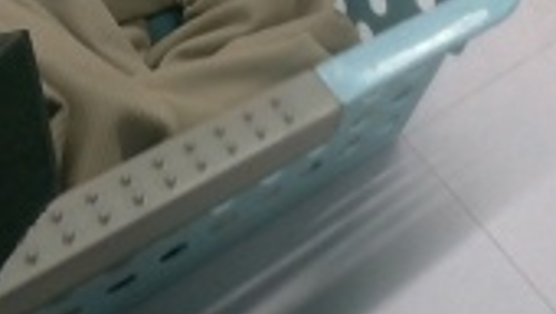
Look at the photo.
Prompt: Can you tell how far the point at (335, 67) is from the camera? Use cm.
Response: 14.4cm

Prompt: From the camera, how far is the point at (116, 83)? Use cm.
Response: 15.0cm

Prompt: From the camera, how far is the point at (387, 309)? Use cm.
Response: 20.5cm

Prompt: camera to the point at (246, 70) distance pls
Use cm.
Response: 18.7cm

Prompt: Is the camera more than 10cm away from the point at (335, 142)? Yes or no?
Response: yes

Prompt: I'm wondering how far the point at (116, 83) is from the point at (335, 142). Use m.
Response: 0.065m

